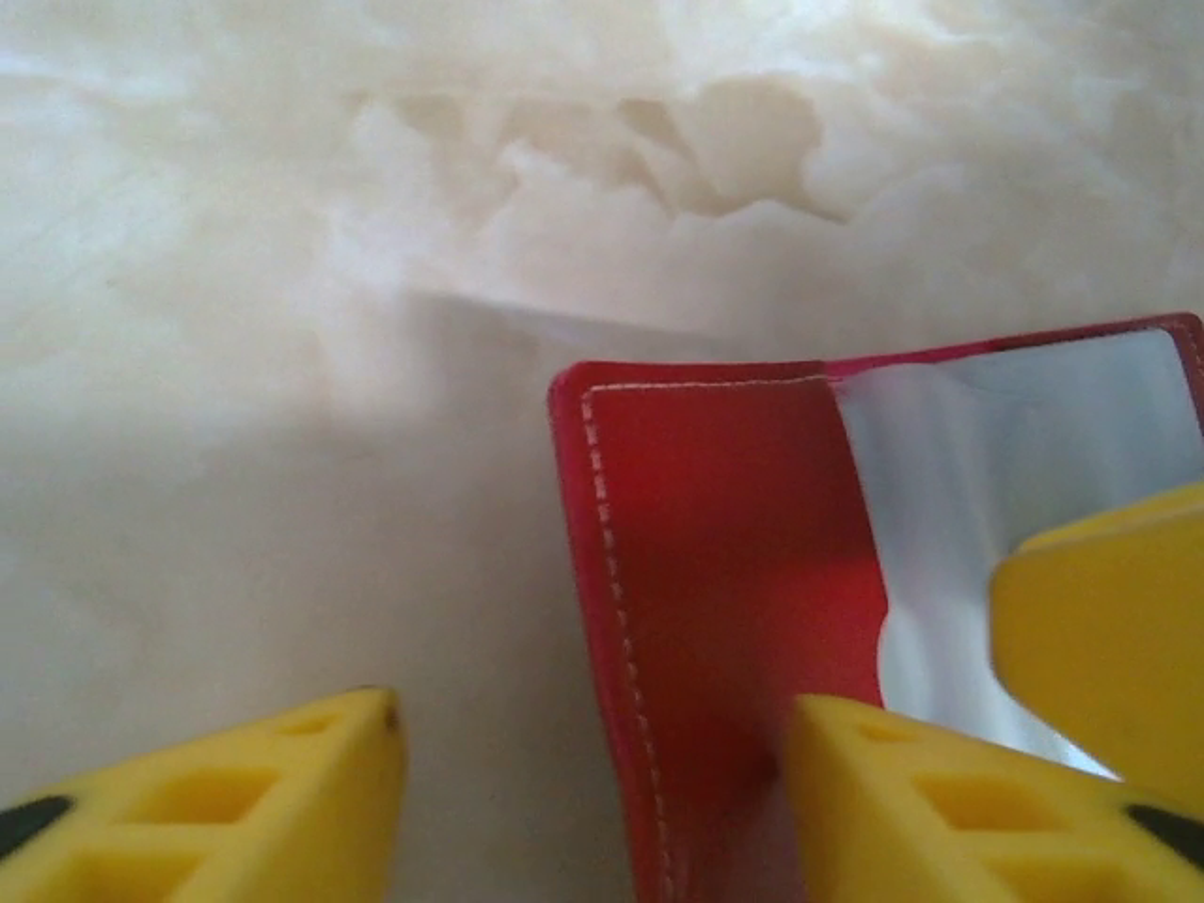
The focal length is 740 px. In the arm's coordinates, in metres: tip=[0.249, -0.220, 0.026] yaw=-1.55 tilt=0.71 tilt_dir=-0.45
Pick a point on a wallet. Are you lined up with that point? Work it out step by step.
Wallet: at (792, 527)
Going straight down, the gripper lands at: (595, 727)
Gap right in the image ~ 0.031 m
Gap up in the image ~ 0.025 m
Image right, in the arm's axes = (cos(yaw), sin(yaw)) = (cos(-1.55), sin(-1.55)) = (0.021, -1.000)
Image up, in the arm's axes = (-sin(yaw), cos(yaw)) = (1.000, 0.021)
Move = gap right * image right + gap up * image up = 0.031 * (0.021, -1.000) + 0.025 * (1.000, 0.021) = (0.026, -0.030) m
Goal = tip + move = (0.249, -0.220) + (0.026, -0.030) = (0.275, -0.250) m
Distance to move = sqrt(0.026**2 + (-0.030)**2) = 0.040 m
Lined up (within 0.02 m)? 0.040 >= 0.02, so no
